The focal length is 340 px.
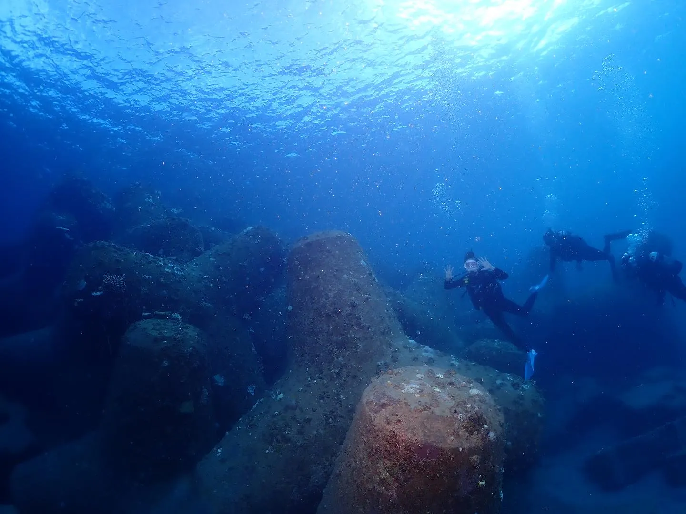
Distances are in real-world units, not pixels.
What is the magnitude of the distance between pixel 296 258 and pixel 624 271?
11890 mm

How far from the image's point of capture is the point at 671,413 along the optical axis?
26.9 ft

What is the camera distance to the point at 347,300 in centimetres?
679

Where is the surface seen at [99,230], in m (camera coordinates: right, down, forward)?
(-10.81, -1.19, 14.95)

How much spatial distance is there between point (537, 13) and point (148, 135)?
81.1 feet

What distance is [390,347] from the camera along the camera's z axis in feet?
20.9

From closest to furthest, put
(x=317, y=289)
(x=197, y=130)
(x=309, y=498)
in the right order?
(x=309, y=498), (x=317, y=289), (x=197, y=130)

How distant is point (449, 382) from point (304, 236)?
5.63 metres

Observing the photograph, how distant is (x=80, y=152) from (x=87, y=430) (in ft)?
86.3

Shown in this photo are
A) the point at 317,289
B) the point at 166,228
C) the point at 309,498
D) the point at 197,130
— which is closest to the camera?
the point at 309,498

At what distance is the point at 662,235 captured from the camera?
13805 mm

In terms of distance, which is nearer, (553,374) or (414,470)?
(414,470)

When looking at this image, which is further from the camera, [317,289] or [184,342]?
[317,289]

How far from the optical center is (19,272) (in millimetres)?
12938

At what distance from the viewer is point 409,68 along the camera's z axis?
20359 millimetres

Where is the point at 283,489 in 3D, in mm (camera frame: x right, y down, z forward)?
(-912, 3584, 5180)

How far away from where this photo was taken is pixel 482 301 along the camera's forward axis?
31.1ft

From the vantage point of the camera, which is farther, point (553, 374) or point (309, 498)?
point (553, 374)

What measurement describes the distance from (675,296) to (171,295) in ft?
45.6

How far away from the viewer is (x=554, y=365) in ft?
36.1

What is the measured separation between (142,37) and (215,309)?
44.7 ft

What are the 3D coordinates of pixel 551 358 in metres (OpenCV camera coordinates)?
(6.93, 3.36, 11.19)

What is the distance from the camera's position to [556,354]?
36.7ft
